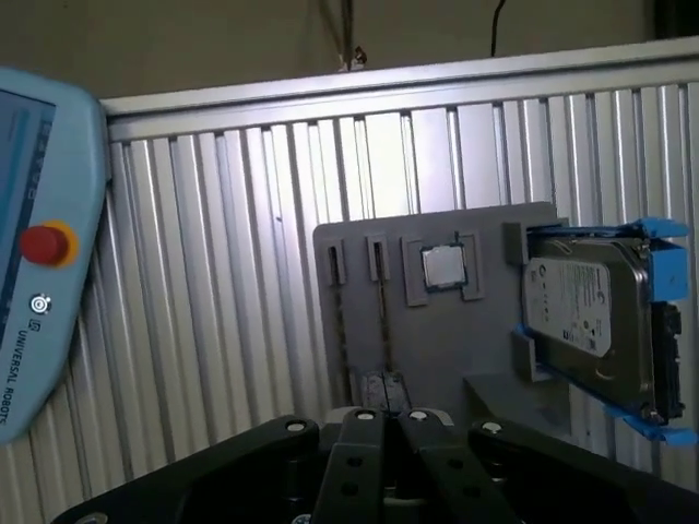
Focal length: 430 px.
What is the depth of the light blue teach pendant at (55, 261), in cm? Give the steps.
Actual span ≈ 24.2 cm
Edges: (55, 81), (55, 385)
Apparent span = 385 - 81 = 304 px
Distance from the camera = focal length × actual span / apparent span = 430 × 24.2 / 304 = 34.2 cm
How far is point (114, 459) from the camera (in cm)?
38.4
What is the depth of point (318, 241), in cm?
36.3
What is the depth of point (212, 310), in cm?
37.4
